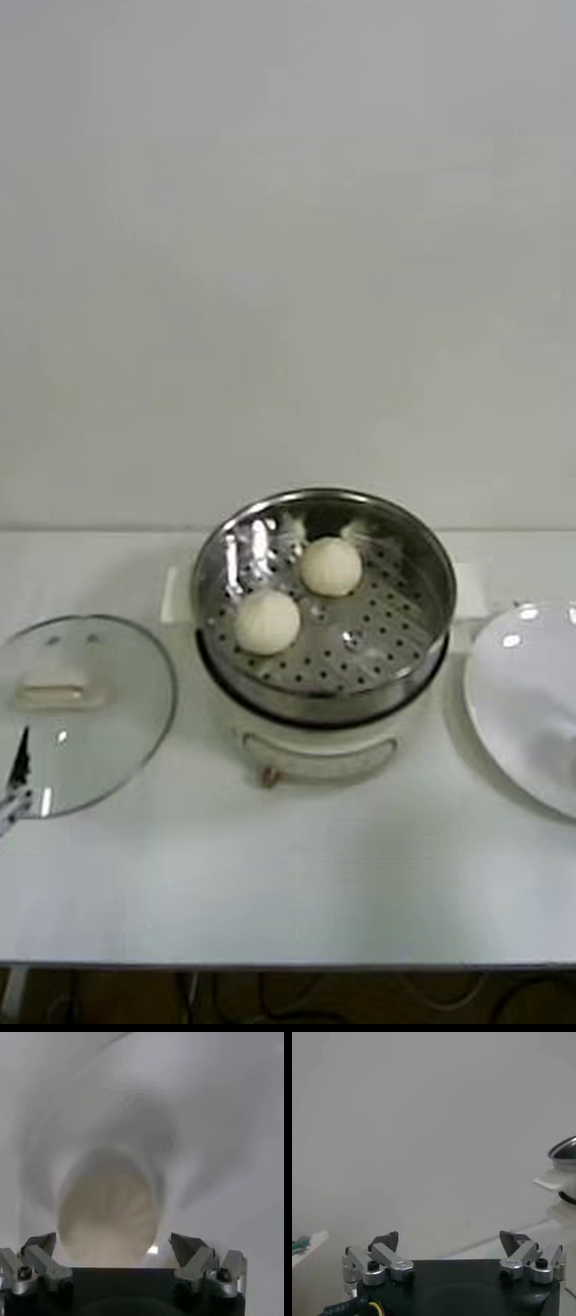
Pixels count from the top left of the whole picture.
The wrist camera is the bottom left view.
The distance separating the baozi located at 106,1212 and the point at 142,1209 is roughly 31 mm.
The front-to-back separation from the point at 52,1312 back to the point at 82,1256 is 125 mm.
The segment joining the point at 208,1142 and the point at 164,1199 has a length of 60 mm.
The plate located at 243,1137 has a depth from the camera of 268 mm.
